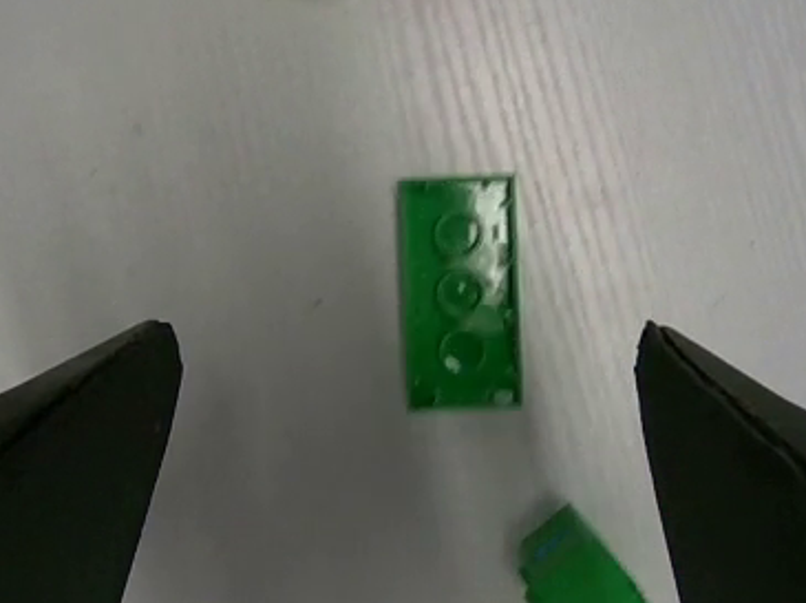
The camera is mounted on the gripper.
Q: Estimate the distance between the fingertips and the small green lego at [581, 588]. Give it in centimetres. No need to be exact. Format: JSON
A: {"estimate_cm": 11}
